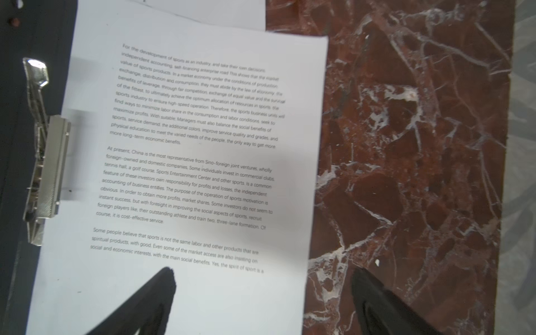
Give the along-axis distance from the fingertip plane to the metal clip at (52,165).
~6.3 centimetres
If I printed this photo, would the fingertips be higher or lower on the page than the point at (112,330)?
higher
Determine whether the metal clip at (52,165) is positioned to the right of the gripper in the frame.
no
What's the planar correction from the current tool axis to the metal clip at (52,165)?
14.8 centimetres to the left, 2.8 centimetres up
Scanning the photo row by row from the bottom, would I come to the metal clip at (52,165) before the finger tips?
no
